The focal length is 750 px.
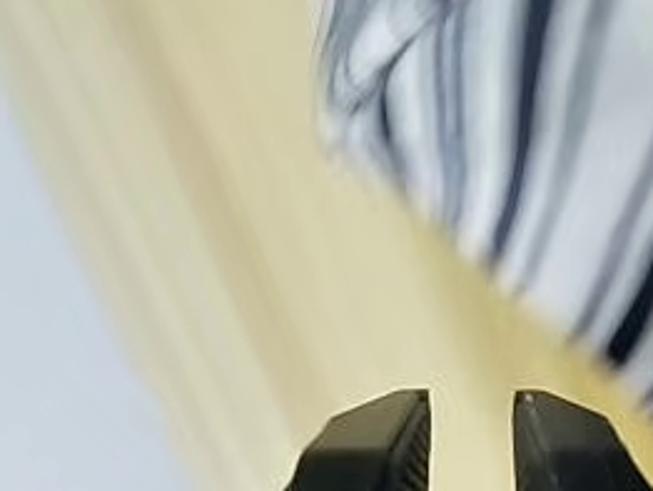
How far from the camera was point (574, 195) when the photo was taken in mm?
106

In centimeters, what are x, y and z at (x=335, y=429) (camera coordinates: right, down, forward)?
(0.1, 2.0, 8.2)

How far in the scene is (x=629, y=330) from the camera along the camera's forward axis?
0.102m

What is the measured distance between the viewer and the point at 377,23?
0.468 feet

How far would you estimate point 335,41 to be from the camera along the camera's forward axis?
160 millimetres

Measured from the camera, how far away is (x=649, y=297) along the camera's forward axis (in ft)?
0.319

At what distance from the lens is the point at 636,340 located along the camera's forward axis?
0.101 m

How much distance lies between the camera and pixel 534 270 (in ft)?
0.393

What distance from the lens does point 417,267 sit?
165 mm

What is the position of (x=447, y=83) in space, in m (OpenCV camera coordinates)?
(0.020, -0.026, 0.127)

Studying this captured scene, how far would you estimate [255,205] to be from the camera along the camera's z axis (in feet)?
0.872

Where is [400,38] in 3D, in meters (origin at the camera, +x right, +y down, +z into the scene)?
(0.013, -0.035, 0.137)
